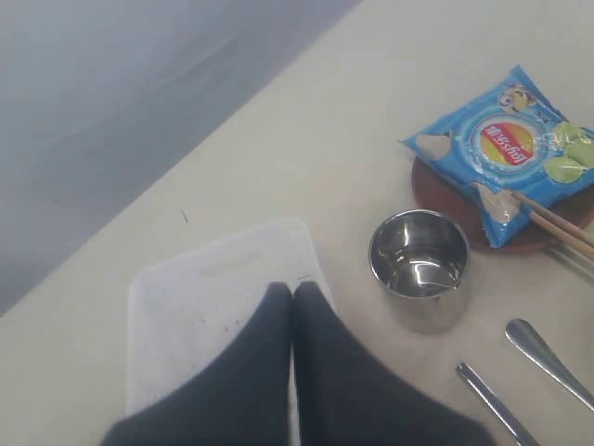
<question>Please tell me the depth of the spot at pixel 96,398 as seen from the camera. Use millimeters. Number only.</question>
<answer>423</answer>
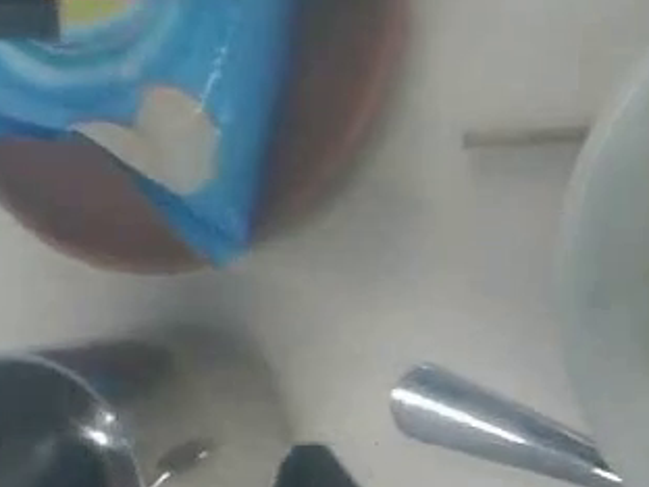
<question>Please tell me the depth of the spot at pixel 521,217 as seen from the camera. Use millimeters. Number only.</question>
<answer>256</answer>
